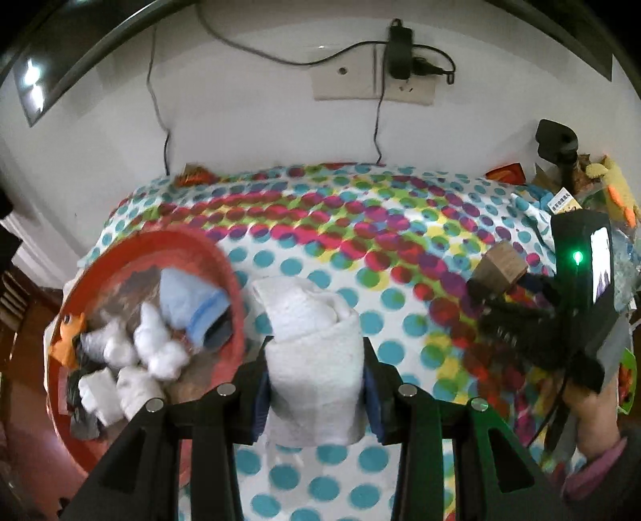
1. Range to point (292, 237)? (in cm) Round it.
28 centimetres
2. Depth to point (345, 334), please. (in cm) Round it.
9 centimetres
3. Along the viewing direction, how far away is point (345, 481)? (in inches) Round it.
6 inches
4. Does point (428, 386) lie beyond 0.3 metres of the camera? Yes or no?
no
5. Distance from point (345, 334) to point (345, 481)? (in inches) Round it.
6 inches
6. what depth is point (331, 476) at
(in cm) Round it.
14 centimetres
